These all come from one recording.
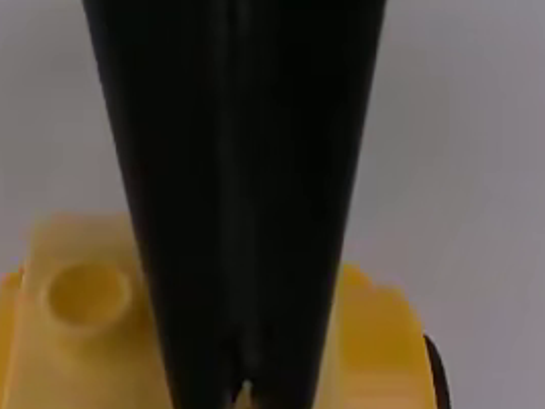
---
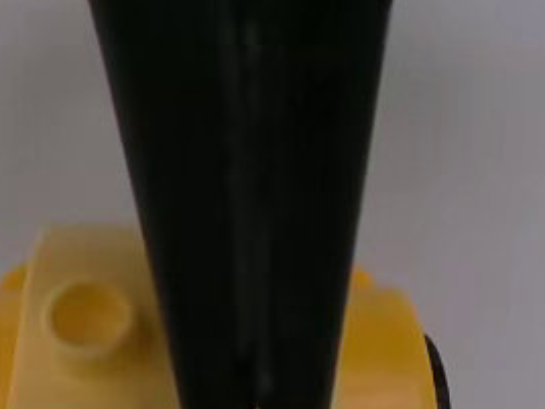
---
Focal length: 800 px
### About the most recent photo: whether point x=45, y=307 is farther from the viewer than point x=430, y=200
Nope

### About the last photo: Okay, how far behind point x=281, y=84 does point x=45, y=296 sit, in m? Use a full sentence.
The front-to-back separation from point x=281, y=84 back to point x=45, y=296 is 0.021 meters.

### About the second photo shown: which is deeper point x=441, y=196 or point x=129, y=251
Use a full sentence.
Seen from the camera, of point x=441, y=196 and point x=129, y=251 the further one is point x=441, y=196.

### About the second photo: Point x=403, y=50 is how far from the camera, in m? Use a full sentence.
Looking through the camera, point x=403, y=50 is about 0.168 meters away.

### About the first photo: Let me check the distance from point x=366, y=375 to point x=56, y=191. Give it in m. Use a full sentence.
The distance from point x=366, y=375 to point x=56, y=191 is 0.080 meters.

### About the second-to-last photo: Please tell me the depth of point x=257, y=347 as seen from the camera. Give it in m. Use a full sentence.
Point x=257, y=347 sits 0.059 meters from the camera.

